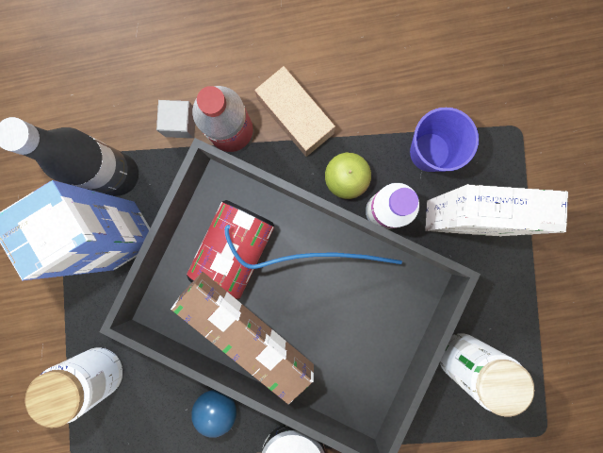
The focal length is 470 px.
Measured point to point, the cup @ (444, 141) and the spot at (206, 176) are 0.326 m apart.
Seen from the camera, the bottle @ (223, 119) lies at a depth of 0.532 m.
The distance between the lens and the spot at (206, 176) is 0.648 m.
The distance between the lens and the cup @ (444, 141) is 0.643 m.
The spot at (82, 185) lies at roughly 0.543 m from the camera.
